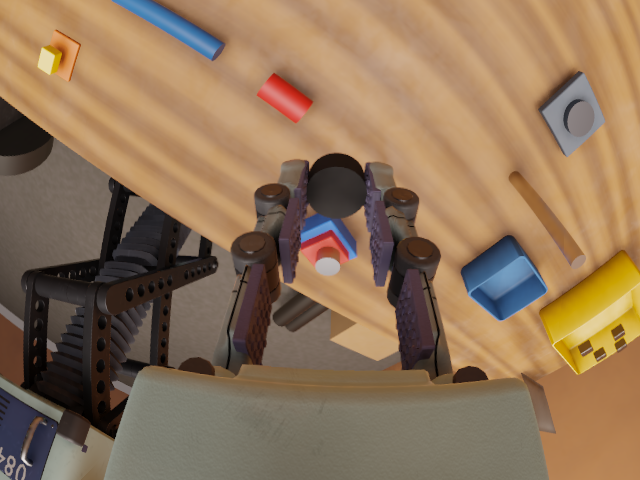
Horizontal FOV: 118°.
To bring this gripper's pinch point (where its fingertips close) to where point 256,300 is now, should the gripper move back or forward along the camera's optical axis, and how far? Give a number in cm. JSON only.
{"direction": "back", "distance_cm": 5.6}

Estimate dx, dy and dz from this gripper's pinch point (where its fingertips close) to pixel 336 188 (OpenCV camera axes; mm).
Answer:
(0, -5, 0)

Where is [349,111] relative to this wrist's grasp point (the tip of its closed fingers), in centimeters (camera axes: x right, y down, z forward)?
(2.0, -10.3, 13.5)

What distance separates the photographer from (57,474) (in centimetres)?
21.6

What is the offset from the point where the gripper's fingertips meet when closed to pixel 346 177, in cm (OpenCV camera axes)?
(0.4, -1.0, -0.4)

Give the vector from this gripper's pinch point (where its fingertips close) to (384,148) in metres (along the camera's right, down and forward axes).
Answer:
(0.057, -0.073, 0.157)

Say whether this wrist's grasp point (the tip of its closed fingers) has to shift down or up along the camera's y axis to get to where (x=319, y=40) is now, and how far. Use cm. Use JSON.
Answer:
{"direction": "up", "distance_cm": 15.5}

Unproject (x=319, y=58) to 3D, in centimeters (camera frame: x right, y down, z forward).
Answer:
(0.0, -16.0, 24.3)

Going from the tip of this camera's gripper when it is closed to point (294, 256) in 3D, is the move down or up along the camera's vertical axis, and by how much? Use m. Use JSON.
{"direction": "down", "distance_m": 0.024}

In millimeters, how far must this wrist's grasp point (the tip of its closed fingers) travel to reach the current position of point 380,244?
43

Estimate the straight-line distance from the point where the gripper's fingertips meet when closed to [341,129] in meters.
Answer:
0.173

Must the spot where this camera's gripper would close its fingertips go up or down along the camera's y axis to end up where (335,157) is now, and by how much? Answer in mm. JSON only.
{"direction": "up", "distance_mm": 20}

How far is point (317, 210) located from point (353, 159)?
3.0cm

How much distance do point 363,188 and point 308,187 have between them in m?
0.025

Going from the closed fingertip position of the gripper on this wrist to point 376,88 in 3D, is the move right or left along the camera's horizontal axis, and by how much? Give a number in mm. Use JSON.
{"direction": "right", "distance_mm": 44}

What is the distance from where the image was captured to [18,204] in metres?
1.449

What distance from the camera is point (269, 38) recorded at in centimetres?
23.2

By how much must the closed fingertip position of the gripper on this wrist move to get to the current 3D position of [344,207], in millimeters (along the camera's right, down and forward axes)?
(4, 3, 7)

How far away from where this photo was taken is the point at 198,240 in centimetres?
154.7

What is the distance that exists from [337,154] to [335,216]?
3.0 centimetres
